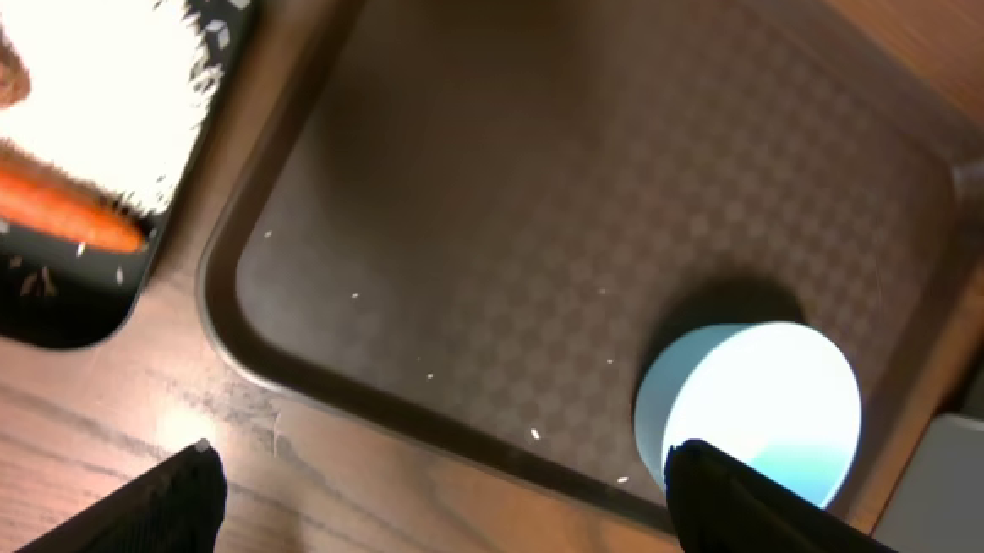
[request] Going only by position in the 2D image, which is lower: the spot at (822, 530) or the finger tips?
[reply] The spot at (822, 530).
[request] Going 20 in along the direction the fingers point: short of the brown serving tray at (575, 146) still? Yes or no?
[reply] No.
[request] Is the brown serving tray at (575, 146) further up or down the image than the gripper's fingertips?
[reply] Up.
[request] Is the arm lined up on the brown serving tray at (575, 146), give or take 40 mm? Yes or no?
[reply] No.
